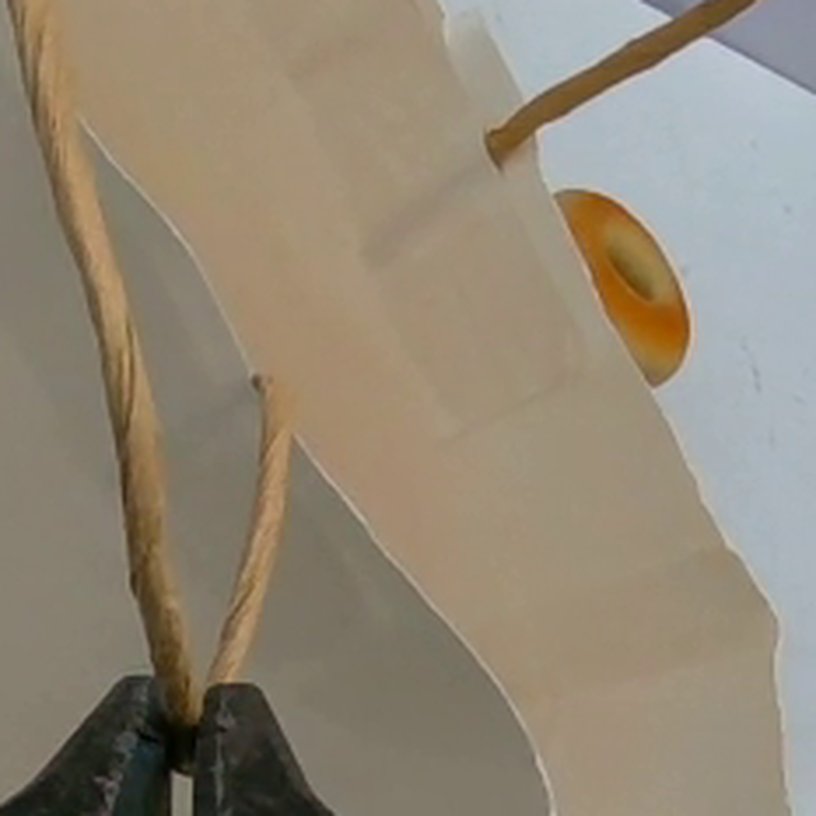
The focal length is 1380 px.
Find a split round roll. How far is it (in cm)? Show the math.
Pixel: (632, 278)
Edges: (590, 193), (678, 369)
Apparent span = √((678 − 590)² + (369 − 193)²) = 197 px
Real span ≈ 8.6 cm
Depth = focal length × real span / apparent span = 1380 × 8.6 / 197 = 60.2 cm
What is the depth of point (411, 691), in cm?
18.2
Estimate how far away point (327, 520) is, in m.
0.175
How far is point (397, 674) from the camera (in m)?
0.182
